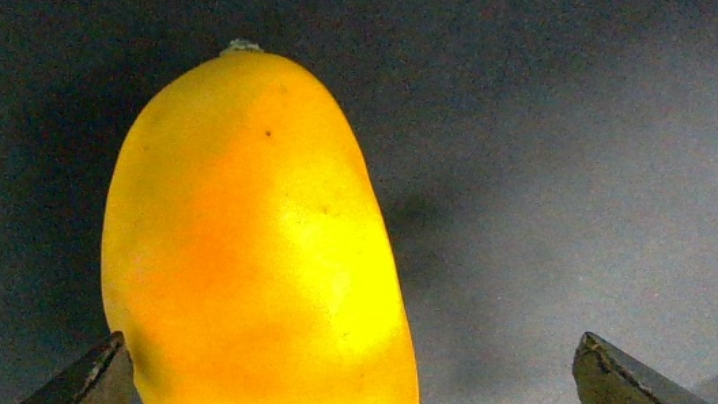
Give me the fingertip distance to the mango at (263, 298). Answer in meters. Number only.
0.019
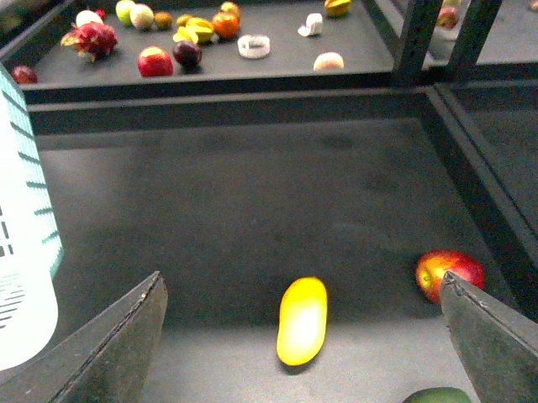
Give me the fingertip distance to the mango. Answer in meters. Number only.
0.350
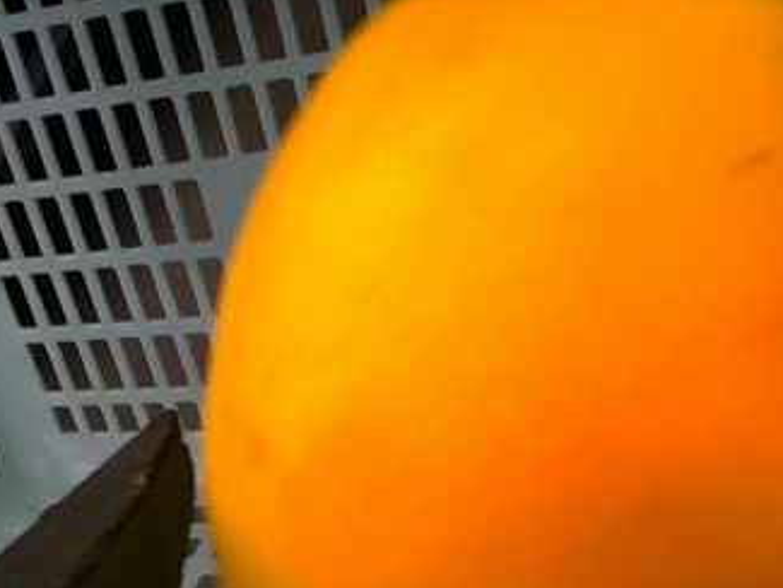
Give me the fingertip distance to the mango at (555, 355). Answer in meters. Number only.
0.033
